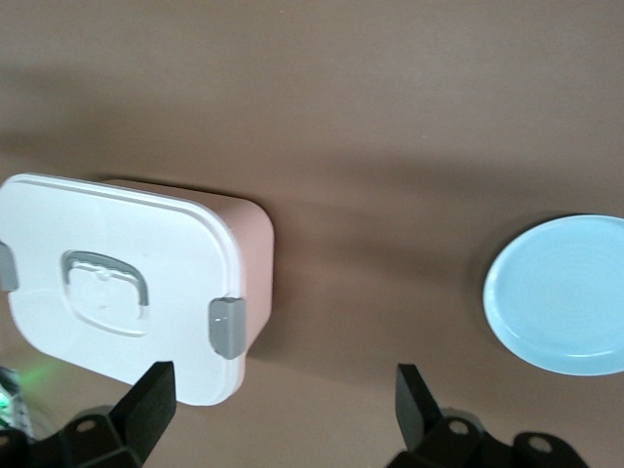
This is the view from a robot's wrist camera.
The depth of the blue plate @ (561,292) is 40.9 centimeters.
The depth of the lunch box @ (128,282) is 40.4 centimeters.
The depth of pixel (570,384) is 44.1 centimeters.
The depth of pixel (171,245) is 36.9 centimeters.
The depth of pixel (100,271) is 41.3 centimeters.
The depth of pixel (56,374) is 77.6 centimeters.
